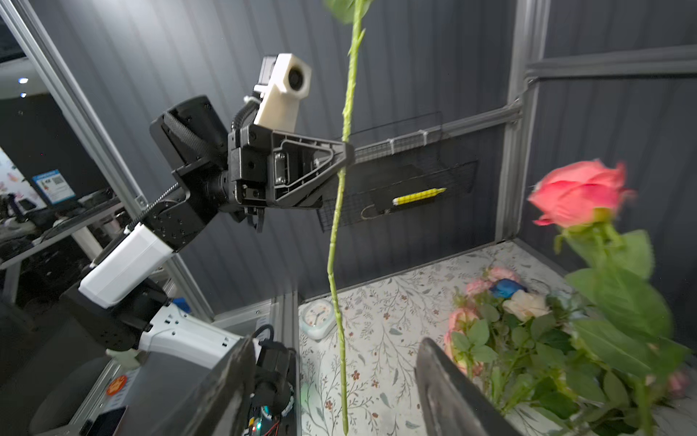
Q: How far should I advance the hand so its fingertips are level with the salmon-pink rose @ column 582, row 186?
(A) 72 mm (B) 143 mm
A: B
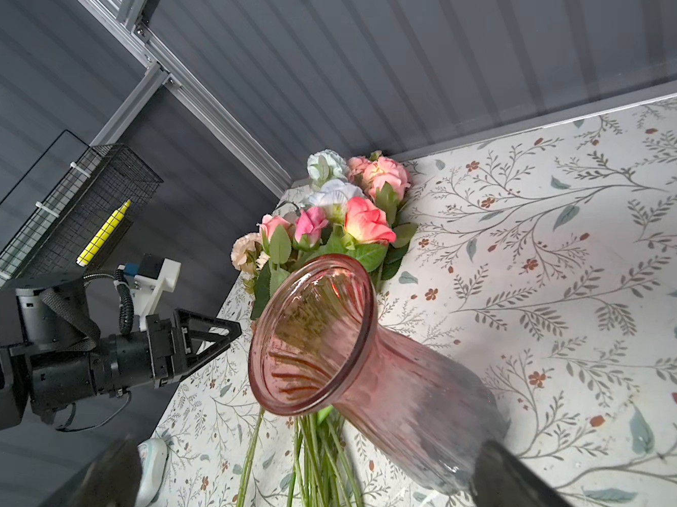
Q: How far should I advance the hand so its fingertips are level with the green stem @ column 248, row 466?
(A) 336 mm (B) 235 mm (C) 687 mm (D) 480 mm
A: B
